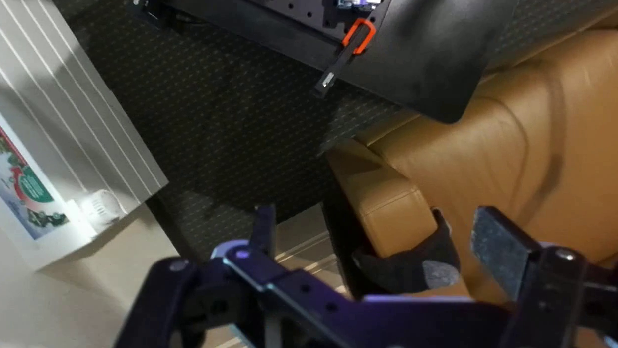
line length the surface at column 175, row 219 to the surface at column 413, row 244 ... 95.4 centimeters
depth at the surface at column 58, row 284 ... 71.7 centimeters
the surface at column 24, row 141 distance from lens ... 63.2 centimeters
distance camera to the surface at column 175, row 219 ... 130.1 centimeters
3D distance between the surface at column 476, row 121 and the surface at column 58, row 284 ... 94.5 centimeters
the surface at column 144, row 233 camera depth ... 110.5 centimeters
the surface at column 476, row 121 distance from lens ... 83.3 centimeters
